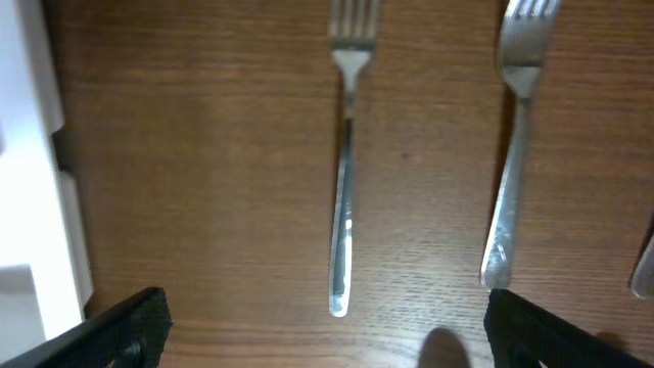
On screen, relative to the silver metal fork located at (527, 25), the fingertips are lower.
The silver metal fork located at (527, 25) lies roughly 7 in from the fingertips.
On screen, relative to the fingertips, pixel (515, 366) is lower.
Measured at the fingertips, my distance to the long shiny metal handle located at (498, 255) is 6 in.
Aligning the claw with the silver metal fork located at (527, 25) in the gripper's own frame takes 4 in right and 3 in up.
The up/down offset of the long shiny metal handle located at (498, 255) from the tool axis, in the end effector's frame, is 2 in down.
